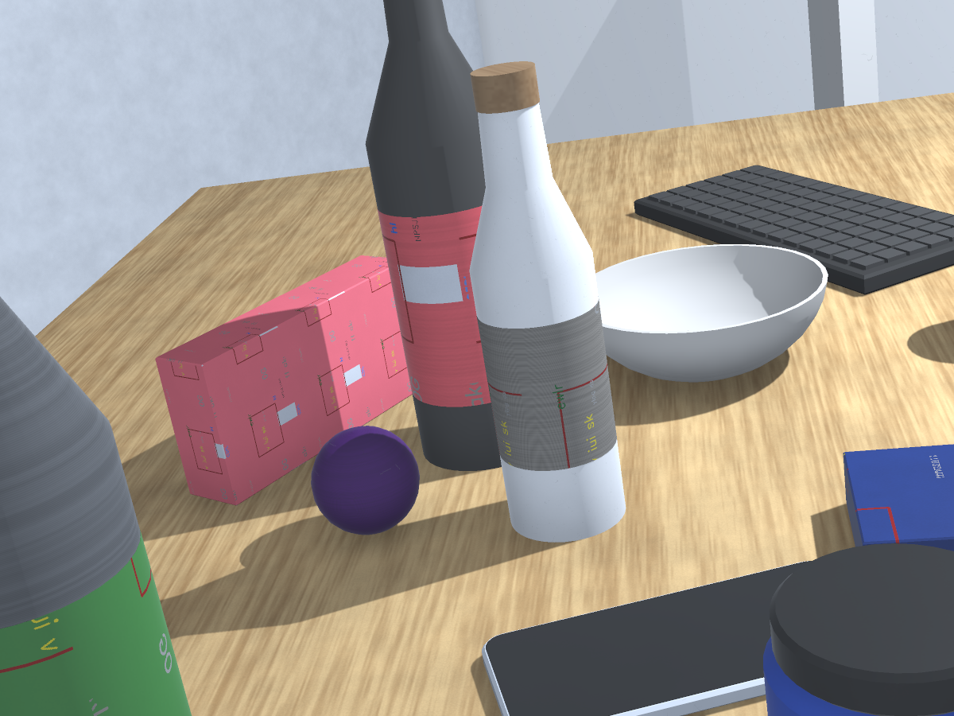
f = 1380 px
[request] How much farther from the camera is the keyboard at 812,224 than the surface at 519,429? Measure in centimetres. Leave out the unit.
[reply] 36.9
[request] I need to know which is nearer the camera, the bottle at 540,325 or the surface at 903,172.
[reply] bottle at 540,325
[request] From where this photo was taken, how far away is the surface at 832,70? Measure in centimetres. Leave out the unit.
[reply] 198.9
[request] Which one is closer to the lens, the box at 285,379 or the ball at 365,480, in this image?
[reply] ball
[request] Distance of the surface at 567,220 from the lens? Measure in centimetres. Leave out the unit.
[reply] 64.5
